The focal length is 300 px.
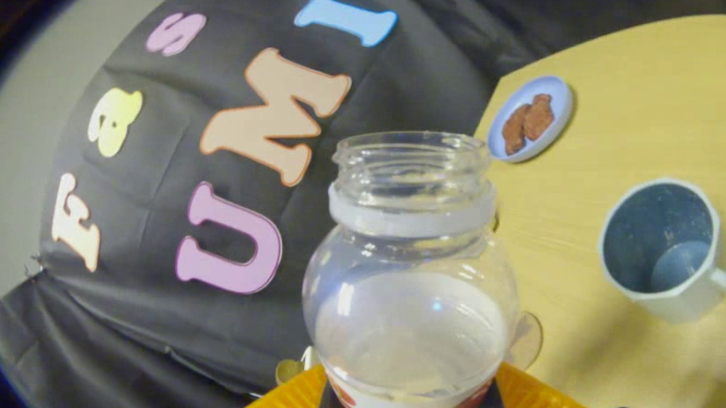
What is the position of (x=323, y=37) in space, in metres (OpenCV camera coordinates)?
(-0.130, -0.532, 0.712)

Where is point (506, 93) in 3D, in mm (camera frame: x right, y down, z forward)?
(352, -345, 675)

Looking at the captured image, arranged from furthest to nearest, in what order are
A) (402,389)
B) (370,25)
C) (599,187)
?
(370,25), (599,187), (402,389)

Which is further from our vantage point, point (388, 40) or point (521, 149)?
point (388, 40)

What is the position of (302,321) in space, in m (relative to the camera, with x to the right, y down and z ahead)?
(-0.179, 0.366, 0.770)

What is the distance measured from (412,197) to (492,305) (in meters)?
0.040

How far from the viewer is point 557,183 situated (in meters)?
0.351

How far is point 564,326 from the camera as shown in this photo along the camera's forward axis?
0.213m

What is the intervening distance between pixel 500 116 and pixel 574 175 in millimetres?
292

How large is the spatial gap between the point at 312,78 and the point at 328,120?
14.1cm

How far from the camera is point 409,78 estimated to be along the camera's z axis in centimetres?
73.7

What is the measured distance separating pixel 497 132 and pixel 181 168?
30.55 inches

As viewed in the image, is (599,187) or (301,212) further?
(301,212)

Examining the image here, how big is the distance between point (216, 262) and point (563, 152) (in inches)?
32.71

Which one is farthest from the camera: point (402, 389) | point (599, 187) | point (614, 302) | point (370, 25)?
point (370, 25)

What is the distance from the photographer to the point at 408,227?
0.068 meters

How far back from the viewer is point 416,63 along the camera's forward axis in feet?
2.396

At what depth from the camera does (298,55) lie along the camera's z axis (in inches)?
28.10

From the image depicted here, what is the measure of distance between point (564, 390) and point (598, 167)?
0.293 meters

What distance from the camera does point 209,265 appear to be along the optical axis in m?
0.737

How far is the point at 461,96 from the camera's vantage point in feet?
2.428

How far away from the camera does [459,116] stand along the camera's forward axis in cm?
74.9

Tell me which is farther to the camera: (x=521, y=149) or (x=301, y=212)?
(x=301, y=212)
